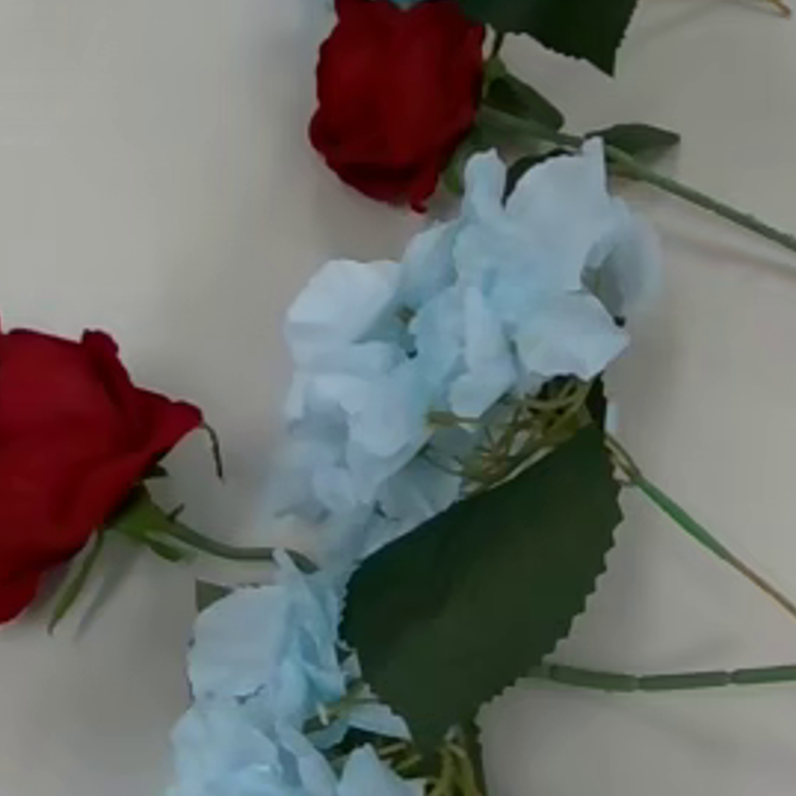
If this image were projected onto a thin screen and watched from in front of the screen, would the red flower located at (4, 469) appear to the right or left of the broad leaf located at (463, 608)? Answer: left
If the red flower located at (4, 469) were dragged vertically to the bottom of the photo, would the bottom-right quarter contain it? Answer: no
